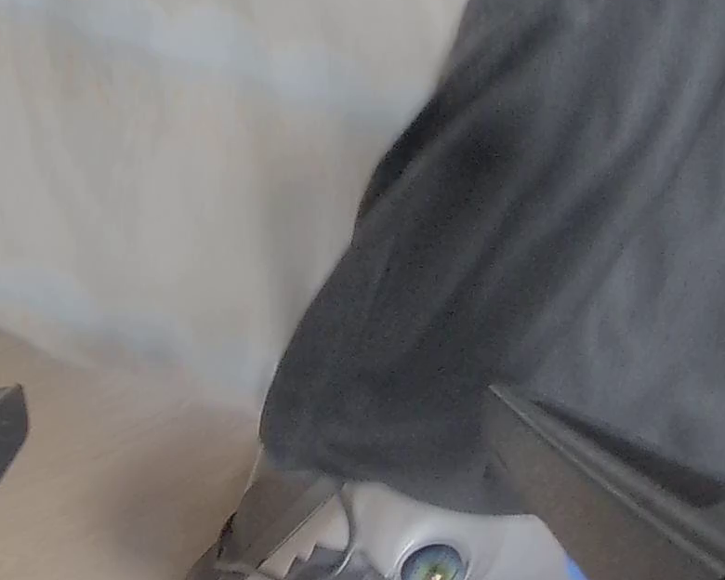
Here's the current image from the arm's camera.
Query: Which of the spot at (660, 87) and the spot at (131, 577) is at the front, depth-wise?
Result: the spot at (660, 87)
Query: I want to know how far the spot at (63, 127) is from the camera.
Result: approx. 0.097 metres
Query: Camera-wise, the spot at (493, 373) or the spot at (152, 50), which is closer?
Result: the spot at (152, 50)
